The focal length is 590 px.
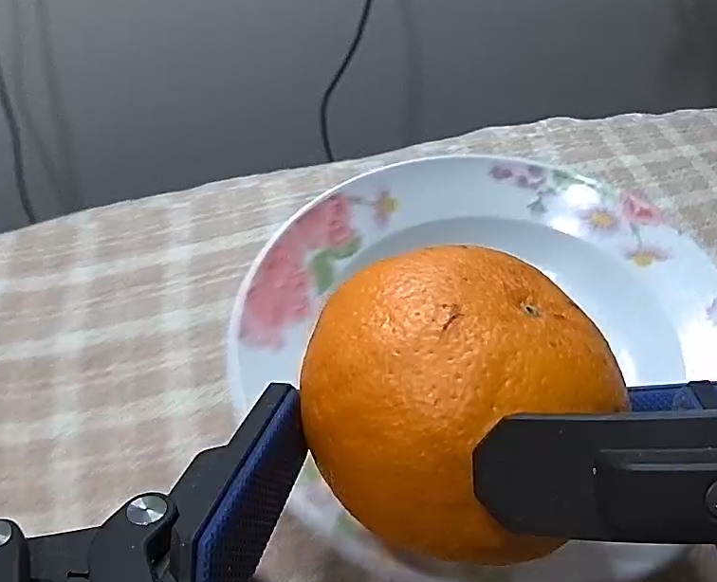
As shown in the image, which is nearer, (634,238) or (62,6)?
(634,238)

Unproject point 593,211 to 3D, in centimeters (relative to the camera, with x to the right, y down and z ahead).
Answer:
(9.6, -3.2, 22.4)

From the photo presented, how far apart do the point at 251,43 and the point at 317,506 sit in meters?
0.337

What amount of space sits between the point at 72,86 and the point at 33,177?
0.292 feet

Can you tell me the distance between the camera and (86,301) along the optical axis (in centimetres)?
23.6

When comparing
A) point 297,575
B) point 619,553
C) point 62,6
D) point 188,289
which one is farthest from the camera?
point 62,6

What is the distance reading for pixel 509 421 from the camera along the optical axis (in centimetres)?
8.1

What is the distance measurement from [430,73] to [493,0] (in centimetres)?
7.7

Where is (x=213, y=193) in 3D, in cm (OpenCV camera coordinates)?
(-7.3, -4.6, 28.0)

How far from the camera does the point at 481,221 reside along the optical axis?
0.234 metres

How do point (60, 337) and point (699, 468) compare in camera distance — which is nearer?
point (699, 468)

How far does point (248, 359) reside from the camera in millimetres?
179

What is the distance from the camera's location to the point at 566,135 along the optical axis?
0.305 metres

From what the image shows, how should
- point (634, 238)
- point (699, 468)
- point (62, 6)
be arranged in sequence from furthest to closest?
point (62, 6), point (634, 238), point (699, 468)

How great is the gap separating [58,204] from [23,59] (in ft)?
0.426

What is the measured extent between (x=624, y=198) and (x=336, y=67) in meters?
0.267

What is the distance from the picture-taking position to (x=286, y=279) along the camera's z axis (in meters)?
0.205

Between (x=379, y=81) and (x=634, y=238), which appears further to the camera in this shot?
(x=379, y=81)

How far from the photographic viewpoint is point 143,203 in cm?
28.0

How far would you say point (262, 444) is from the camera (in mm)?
101

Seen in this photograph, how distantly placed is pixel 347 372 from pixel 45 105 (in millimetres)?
393

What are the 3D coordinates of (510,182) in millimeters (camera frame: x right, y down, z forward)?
(63, -45, 235)

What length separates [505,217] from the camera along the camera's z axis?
0.765 feet
